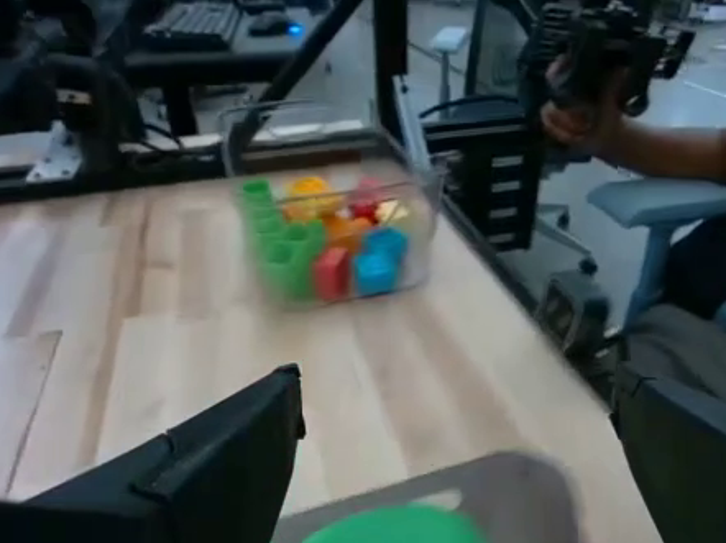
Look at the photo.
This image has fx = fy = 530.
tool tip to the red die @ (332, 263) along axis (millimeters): 336
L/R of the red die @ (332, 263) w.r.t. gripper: left
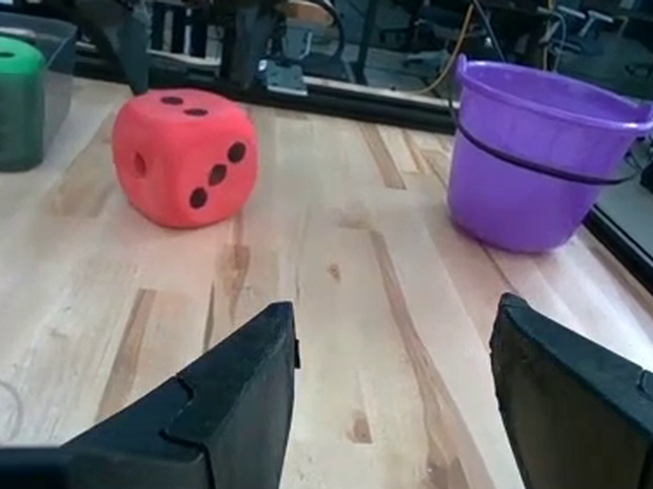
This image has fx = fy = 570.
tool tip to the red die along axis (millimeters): 276
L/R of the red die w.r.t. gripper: left
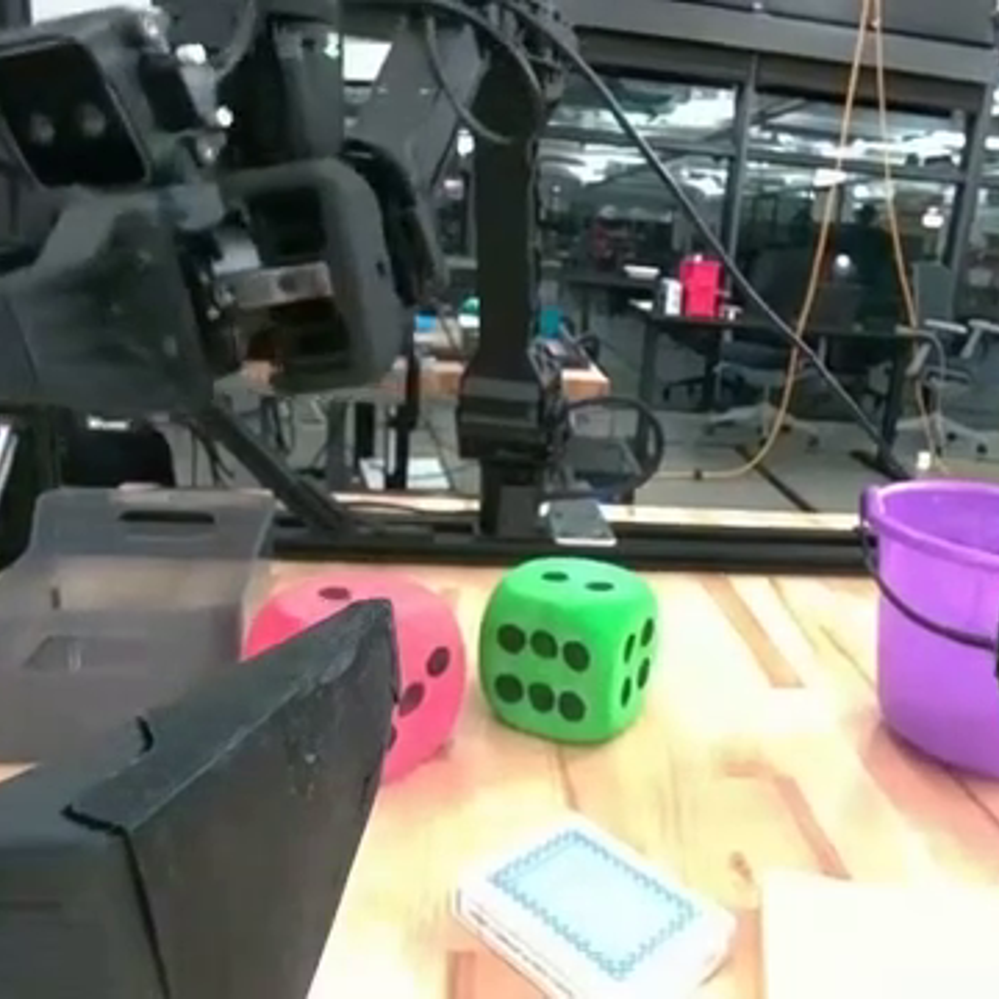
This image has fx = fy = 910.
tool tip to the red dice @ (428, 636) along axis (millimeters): 293
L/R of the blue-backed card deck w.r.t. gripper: left
